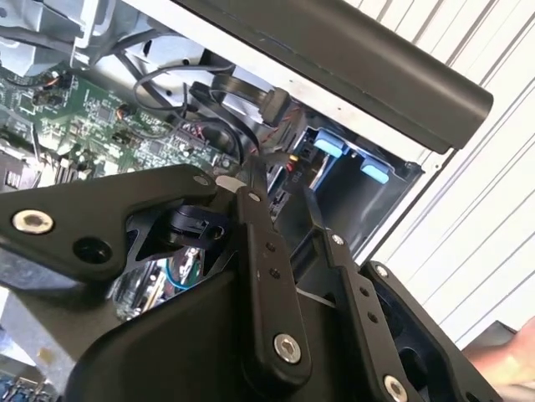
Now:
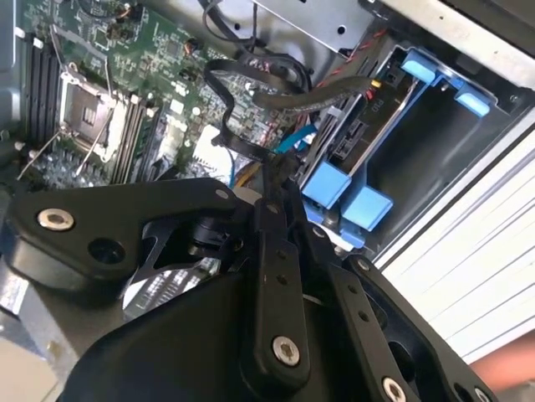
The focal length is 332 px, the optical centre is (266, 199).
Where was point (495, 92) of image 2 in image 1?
[391, 163]
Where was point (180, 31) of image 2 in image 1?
[111, 97]
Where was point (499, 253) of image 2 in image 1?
[423, 285]
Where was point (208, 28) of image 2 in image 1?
[140, 94]
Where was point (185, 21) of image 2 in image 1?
[117, 88]
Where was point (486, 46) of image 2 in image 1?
[377, 130]
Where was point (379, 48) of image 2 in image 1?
[296, 122]
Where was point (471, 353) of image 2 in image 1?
hidden
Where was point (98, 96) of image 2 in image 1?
[23, 160]
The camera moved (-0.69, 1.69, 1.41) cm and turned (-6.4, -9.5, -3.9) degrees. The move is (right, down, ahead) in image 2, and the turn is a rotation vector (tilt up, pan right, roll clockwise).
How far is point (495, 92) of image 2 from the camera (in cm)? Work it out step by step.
Same point in image 1: (391, 163)
Lens distortion: small
Corrected for the turn = (391, 163) rotated by (6.4, 9.5, 3.9) degrees = (466, 132)
Parallax in y = 132 - 92 = 40 px
Pixels from centre = 132 - 199 = -67 px
Depth = (focal length * move down - pixels from centre * move ahead) / parallax = (332 * 1.69 - (-67) * 1.41) / 40 = (561.08 - (-94.47)) / 40 = 655.55 / 40 = 16.4 cm
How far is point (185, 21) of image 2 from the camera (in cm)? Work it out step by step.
Same point in image 1: (117, 88)
Lens distortion: small
Corrected for the turn = (117, 88) rotated by (6.4, 9.5, 3.9) degrees = (183, 45)
Parallax in y = 45 - 21 = 24 px
Pixels from centre = 45 - 199 = -154 px
Depth = (focal length * move down - pixels from centre * move ahead) / parallax = (332 * 1.69 - (-154) * 1.41) / 24 = (561.08 - (-217.14)) / 24 = 778.22 / 24 = 32.4 cm
